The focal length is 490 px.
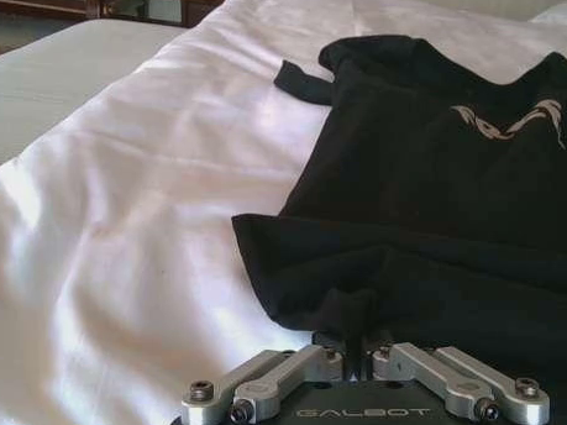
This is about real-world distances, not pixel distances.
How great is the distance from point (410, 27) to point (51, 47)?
0.87 m

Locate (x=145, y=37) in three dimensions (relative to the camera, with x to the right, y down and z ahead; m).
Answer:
(-0.395, -0.501, 1.444)

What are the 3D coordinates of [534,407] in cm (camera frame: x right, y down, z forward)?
(6.6, 5.2, 12.2)

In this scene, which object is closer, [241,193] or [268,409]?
[268,409]

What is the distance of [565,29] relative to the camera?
4.694ft

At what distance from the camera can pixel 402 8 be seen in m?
1.26

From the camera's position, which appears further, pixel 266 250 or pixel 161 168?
pixel 161 168

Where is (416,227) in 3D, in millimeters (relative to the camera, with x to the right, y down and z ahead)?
(83, 10, 297)

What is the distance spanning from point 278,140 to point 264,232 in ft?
0.56

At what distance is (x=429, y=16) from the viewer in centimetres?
117.8

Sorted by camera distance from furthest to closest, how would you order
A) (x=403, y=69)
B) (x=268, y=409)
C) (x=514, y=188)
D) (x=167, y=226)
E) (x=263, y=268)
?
(x=403, y=69), (x=514, y=188), (x=167, y=226), (x=263, y=268), (x=268, y=409)

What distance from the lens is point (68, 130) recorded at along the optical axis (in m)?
0.38

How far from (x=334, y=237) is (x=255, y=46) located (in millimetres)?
525

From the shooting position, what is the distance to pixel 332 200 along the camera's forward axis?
1.014ft

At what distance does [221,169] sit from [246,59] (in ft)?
1.04

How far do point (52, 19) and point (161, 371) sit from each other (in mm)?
3531

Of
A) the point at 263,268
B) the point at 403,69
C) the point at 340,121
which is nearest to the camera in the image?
the point at 263,268

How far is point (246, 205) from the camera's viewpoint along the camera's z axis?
328 millimetres

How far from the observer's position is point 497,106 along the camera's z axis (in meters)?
0.55

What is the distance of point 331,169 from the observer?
0.33 metres

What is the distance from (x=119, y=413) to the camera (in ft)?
0.63

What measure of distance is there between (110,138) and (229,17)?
628mm

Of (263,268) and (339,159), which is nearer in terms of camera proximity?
(263,268)
